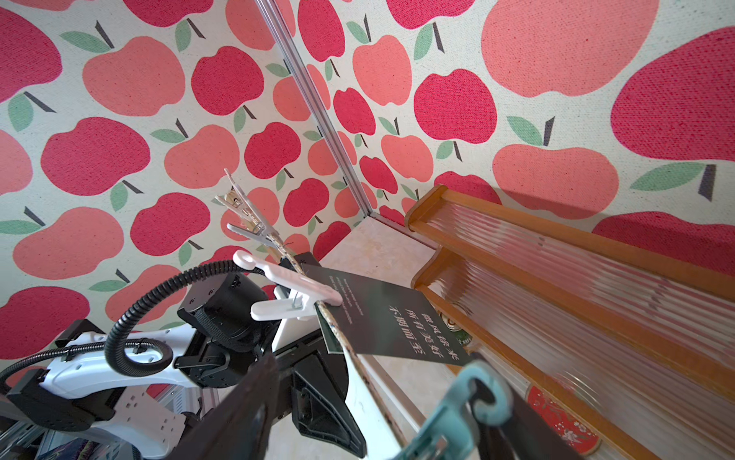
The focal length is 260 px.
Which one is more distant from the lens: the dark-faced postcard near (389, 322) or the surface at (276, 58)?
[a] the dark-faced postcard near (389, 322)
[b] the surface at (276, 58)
b
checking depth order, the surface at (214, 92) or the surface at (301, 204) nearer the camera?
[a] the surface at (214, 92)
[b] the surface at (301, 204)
a
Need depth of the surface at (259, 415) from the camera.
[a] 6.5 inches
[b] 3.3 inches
b
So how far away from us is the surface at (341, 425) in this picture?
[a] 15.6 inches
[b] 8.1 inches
b
